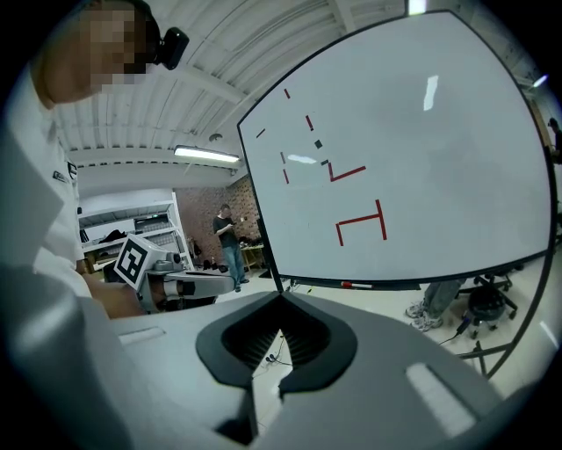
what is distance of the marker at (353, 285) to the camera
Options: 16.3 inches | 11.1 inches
16.3 inches

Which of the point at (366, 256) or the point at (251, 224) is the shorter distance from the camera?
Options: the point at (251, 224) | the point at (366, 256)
the point at (366, 256)

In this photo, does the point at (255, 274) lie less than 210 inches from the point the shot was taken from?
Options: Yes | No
Yes

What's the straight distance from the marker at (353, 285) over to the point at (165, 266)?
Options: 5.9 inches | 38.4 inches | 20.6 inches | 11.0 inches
20.6 inches

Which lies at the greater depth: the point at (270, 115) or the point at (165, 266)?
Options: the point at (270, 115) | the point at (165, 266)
the point at (270, 115)

